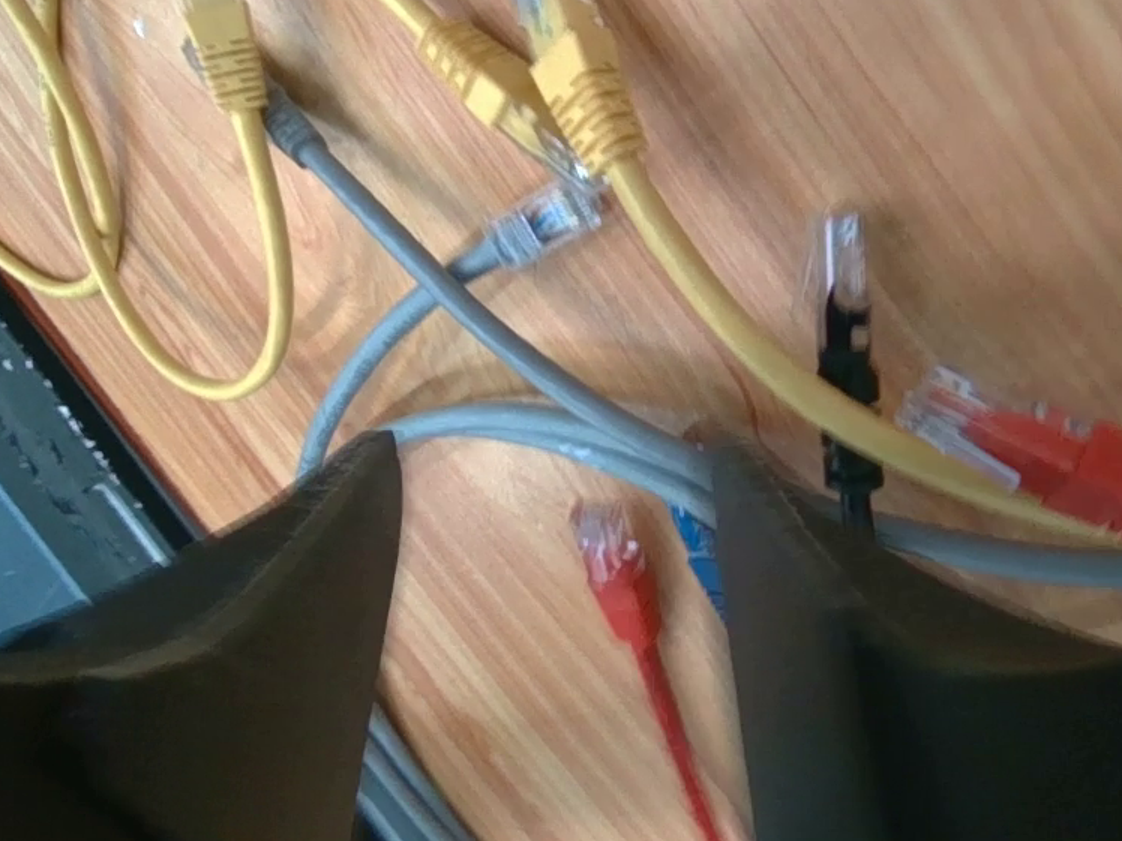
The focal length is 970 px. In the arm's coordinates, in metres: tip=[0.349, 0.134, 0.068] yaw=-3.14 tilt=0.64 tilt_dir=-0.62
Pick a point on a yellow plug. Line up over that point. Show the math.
Yellow plug: at (575, 48)
Going straight down, the gripper lands at: (699, 308)
Error right in the picture ~ -0.015 m
Error up in the picture ~ 0.053 m
Picture right, in the arm's axes = (cos(yaw), sin(yaw)) = (cos(-3.14), sin(-3.14)) = (-1.000, -0.002)
Picture up, in the arm's axes = (-sin(yaw), cos(yaw)) = (0.002, -1.000)
Move = error right * picture right + error up * picture up = -0.015 * (-1.000, -0.002) + 0.053 * (0.002, -1.000) = (0.015, -0.053) m
New position = tip + move = (0.349, 0.134) + (0.015, -0.053) = (0.364, 0.081) m
Distance to move = sqrt(0.015**2 + (-0.053)**2) = 0.055 m
Lined up before the move (within 0.02 m)? 0.055 >= 0.02, so no
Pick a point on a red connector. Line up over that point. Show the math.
Red connector: at (1076, 463)
Going straight down, the gripper lands at: (699, 308)
Error right in the picture ~ 0.069 m
Error up in the picture ~ 0.003 m
Picture right, in the arm's axes = (cos(yaw), sin(yaw)) = (cos(-3.14), sin(-3.14)) = (-1.000, -0.002)
Picture up, in the arm's axes = (-sin(yaw), cos(yaw)) = (0.002, -1.000)
Move = error right * picture right + error up * picture up = 0.069 * (-1.000, -0.002) + 0.003 * (0.002, -1.000) = (-0.069, -0.003) m
New position = tip + move = (0.349, 0.134) + (-0.069, -0.003) = (0.280, 0.131) m
Distance to move = sqrt((-0.069)**2 + (-0.003)**2) = 0.069 m
Lined up before the move (within 0.02 m)? 0.069 >= 0.02, so no
